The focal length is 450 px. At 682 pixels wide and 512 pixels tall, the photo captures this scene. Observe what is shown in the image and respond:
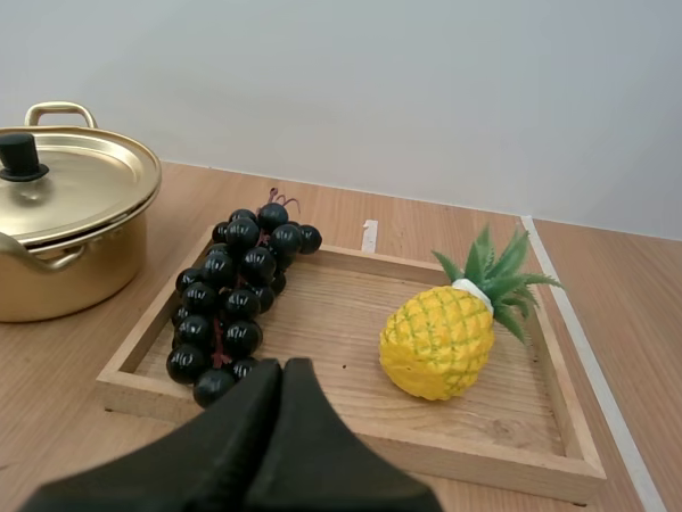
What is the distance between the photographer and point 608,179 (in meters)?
0.45

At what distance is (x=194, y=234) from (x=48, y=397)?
0.587 feet

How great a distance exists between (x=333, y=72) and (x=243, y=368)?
30.6 centimetres

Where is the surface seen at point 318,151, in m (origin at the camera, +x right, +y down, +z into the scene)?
(-0.024, -0.111, 0.473)

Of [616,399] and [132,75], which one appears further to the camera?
[132,75]

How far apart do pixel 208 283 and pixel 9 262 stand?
103 mm

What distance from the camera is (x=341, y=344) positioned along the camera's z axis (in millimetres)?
290

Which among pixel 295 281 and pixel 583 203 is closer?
pixel 295 281

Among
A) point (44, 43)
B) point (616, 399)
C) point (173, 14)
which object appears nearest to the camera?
point (616, 399)

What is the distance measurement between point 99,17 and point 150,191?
250 millimetres

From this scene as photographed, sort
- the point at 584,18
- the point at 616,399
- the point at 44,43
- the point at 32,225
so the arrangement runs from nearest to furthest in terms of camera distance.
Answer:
the point at 32,225 → the point at 616,399 → the point at 584,18 → the point at 44,43

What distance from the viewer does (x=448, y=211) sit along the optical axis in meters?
0.47

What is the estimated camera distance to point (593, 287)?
0.39 m

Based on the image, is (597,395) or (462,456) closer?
(462,456)

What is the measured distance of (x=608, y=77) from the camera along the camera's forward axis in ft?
1.30

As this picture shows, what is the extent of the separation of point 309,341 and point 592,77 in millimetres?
345

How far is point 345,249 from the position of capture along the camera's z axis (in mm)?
352

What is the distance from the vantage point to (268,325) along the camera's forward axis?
11.70 inches

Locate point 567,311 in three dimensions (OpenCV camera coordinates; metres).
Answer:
(0.183, 0.045, 0.358)

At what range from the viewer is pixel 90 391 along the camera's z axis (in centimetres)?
25.1

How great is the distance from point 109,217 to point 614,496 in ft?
1.06

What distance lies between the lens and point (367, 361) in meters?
0.28

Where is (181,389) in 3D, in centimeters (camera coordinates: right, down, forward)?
(-8.4, 7.0, 23.0)
